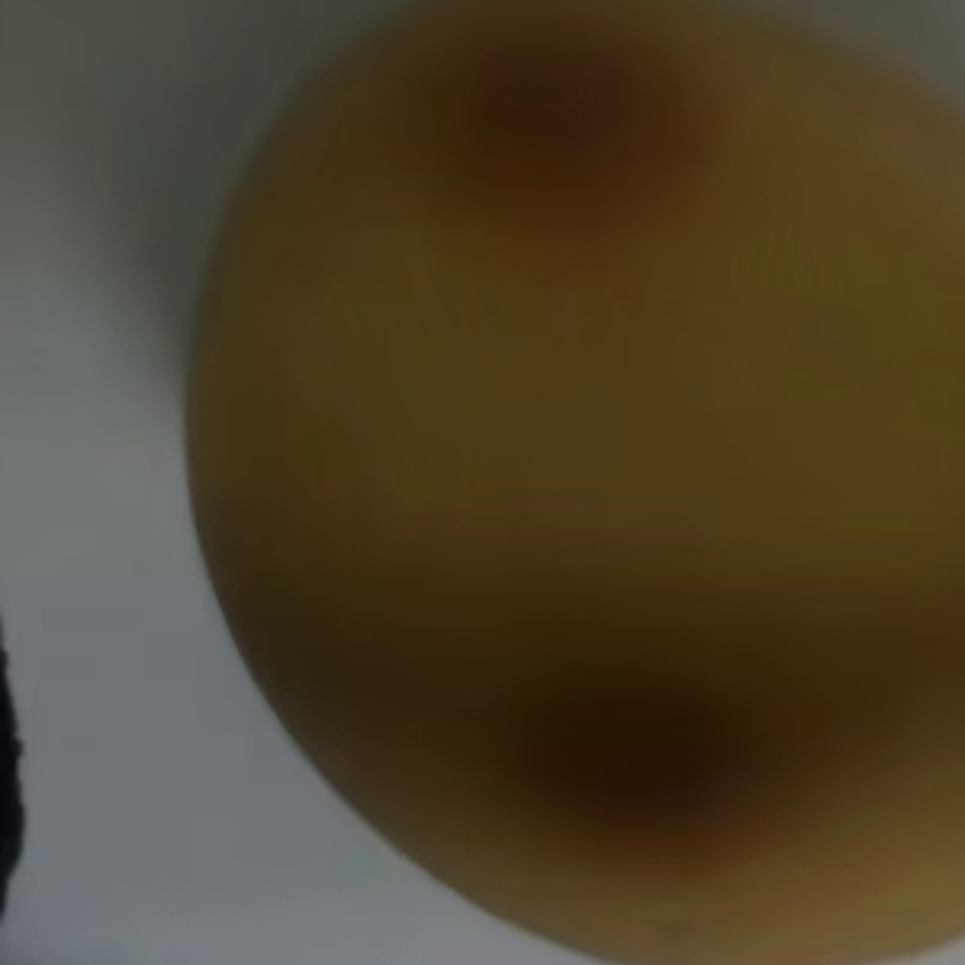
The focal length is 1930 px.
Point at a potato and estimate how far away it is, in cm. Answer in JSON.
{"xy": [699, 477], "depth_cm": 11.9}
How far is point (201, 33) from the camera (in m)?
0.16
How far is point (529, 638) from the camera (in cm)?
12.0
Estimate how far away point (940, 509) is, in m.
0.12
